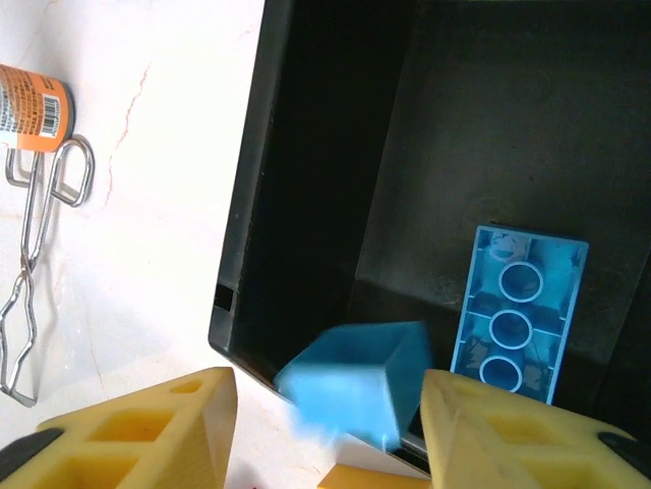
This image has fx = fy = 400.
Prompt: Tell me the distance between the camera and the blue oblong brick seen at (519, 317). In millimeters, please. Digits only.
Response: 129

Prompt: Compute the x-y correction (end-effector frame, no approach) needed to point the gripper at the blurred blue brick seen at (352, 392). In millimeters, please. Digits only. Count left and down as positive.
Response: -6, 3

Prompt: How should I move, left or right, to get my gripper in line with the blue oblong brick seen at (519, 317)?
Response: right

